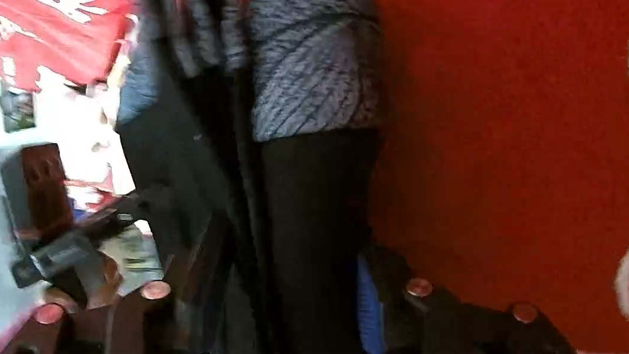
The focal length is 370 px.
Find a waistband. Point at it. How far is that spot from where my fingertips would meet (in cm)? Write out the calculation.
Where the fingertips would meet: at (288, 228), depth ≈ 12.9 cm
Waistband: at (311, 44), depth ≈ 8.7 cm
Forward = object depth − fingertip depth = 8.7 − 12.9 = -4.2 cm
Right of the fingertips ≈ 0.5 cm
Down from the fingertips ≈ -5.7 cm
Total distance = √(forward² + right² + down²) = √((-4.2)² + 0.5² + (-5.7)²) = 7.1 cm
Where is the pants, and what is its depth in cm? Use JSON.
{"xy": [311, 198], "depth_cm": 8.8}
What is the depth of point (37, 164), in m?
0.253
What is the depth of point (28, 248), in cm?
22.4
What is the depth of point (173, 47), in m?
0.094
